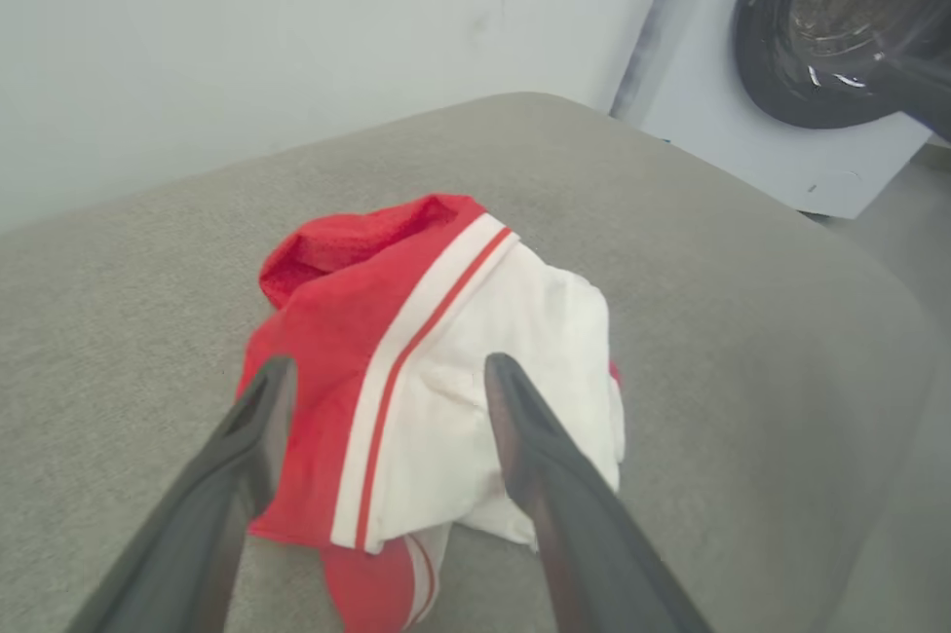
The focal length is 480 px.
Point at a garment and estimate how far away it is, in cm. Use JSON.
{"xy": [408, 288], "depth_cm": 18.5}
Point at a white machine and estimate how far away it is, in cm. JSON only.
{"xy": [725, 91], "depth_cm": 97.2}
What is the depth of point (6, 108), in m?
0.439
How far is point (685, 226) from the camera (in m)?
0.413
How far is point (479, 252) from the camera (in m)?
0.195
